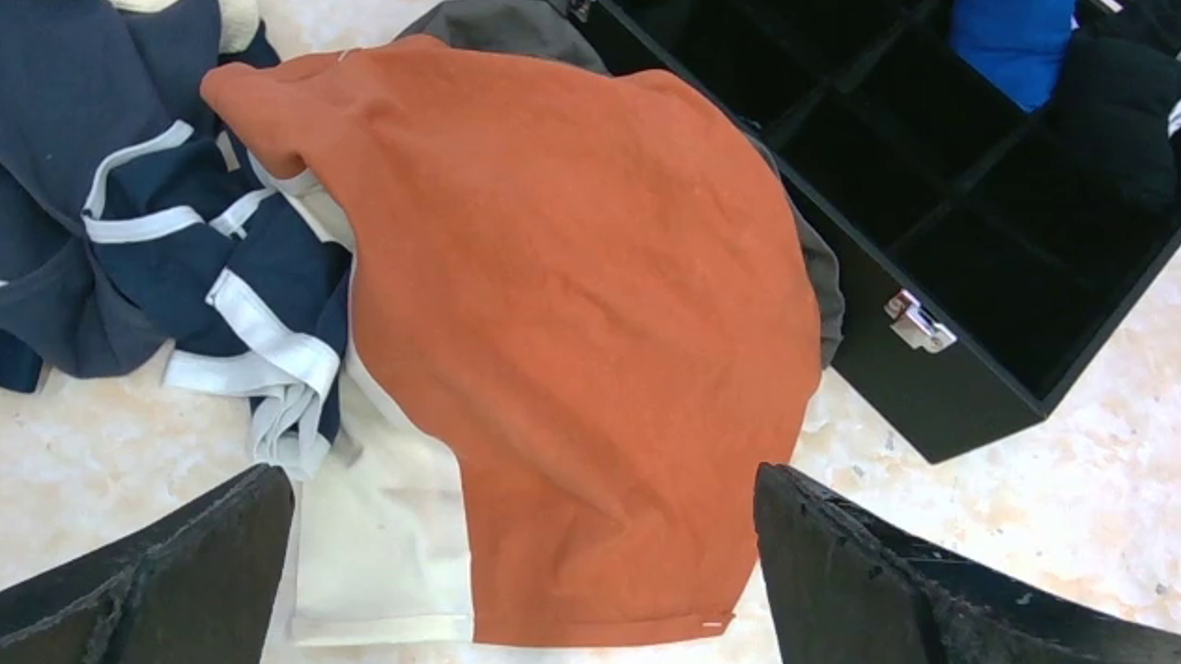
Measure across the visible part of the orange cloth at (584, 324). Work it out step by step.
Physical size ≈ 28.1 cm
Edges: (444, 45), (730, 615)
Size in pixels = √((730 − 444)² + (615 − 45)²) = 638 px
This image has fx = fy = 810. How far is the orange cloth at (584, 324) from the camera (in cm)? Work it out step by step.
Distance from the camera = focal length × physical size / size in pixels = 810 × 28.1 / 638 = 35.7 cm
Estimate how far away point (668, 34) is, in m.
0.415
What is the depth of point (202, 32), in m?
0.380
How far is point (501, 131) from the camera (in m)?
0.344
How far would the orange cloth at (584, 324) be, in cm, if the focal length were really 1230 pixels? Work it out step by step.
Distance from the camera = focal length × physical size / size in pixels = 1230 × 28.1 / 638 = 54.2 cm
